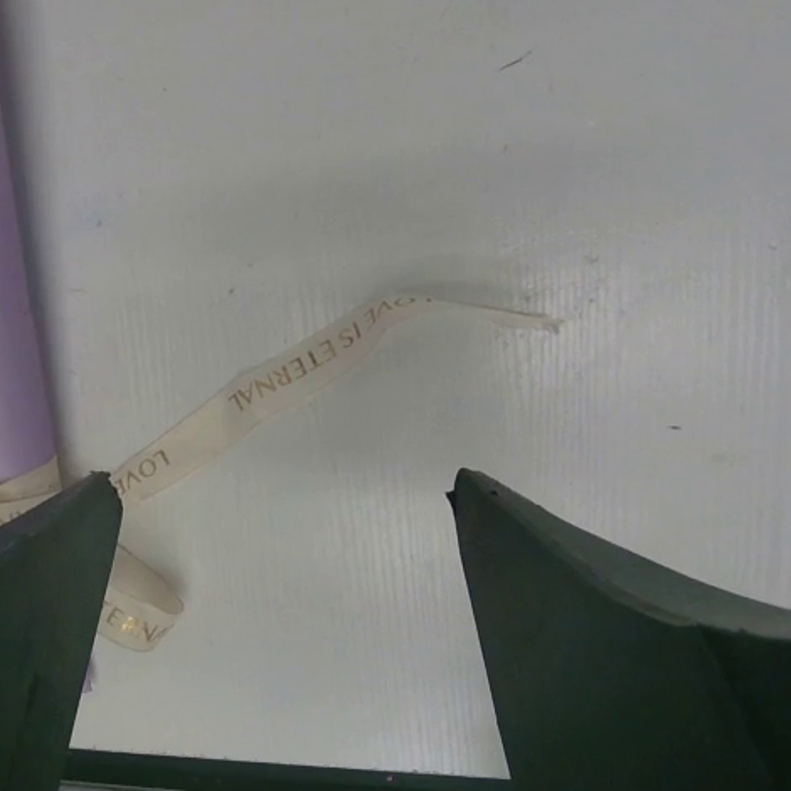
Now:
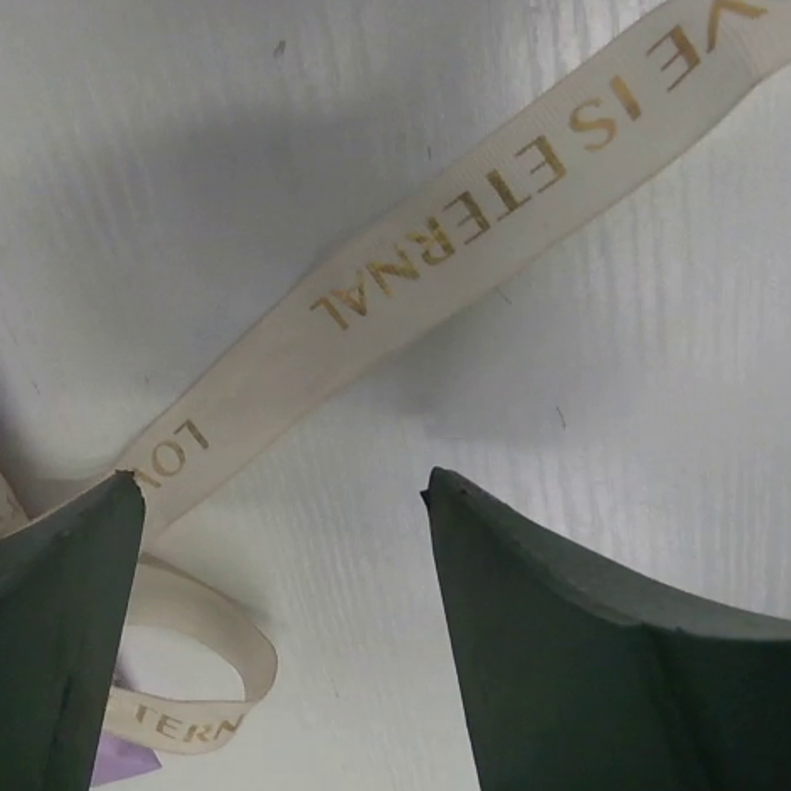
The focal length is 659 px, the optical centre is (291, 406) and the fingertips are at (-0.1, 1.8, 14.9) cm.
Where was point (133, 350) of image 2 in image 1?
[141, 410]
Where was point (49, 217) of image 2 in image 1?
[118, 341]
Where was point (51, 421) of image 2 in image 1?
[90, 442]
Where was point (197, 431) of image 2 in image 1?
[165, 456]
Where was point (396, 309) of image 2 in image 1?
[264, 403]
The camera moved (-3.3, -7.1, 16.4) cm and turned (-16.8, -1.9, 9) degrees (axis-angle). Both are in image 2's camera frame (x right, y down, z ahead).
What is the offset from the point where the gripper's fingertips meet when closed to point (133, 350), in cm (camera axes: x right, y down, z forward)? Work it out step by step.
Same point in image 1: (141, 410)
Lens distortion: small
With the camera's turn undone = (141, 410) rotated by (16.8, 1.9, -9) degrees = (146, 236)
Shift in y = 236 - 350 = -114 px
Pixels from centre = 236 - 406 = -170 px
Depth = (focal length * move down - pixels from centre * move ahead) / shift = (659 * (-7.1) - (-170) * 16.4) / (-114) = (-4678.9 - (-2788)) / (-114) = -1890.9 / (-114) = 16.6 cm
Right of the camera = (x - centre x) * depth / focal length = (133 - 291) * 16.6 / 659 = -4.0 cm
Down from the camera = (y - centre y) * depth / focal length = (350 - 406) * 16.6 / 659 = -1.4 cm
From the fingertips = (right, down, depth) - fingertips = (-4.0, -1.4, 16.6) - (-0.1, 1.8, 14.9) = (-3.9, -3.2, 1.7) cm
Would the fingertips close on that exact spot? no
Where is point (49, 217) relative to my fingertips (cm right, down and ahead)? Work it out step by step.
Same point in image 1: (118, 341)
Lens distortion: small
With the camera's turn undone = (118, 341) rotated by (16.8, 1.9, -9) degrees = (106, 165)
Shift in x = 106 - 49 = 57 px
Pixels from centre = 106 - 291 = -185 px
Depth = (focal length * move right - pixels from centre * move ahead) / shift = (659 * (-3.3) - (-185) * 16.4) / 57 = (-2174.7 - (-3034)) / 57 = 859.3 / 57 = 15.1 cm
Right of the camera = (x - centre x) * depth / focal length = (49 - 291) * 15.1 / 659 = -5.5 cm
Down from the camera = (y - centre y) * depth / focal length = (217 - 406) * 15.1 / 659 = -4.3 cm
From the fingertips = (right, down, depth) - fingertips = (-5.5, -4.3, 15.1) - (-0.1, 1.8, 14.9) = (-5.4, -6.1, 0.2) cm
Would the fingertips close on that exact spot? no
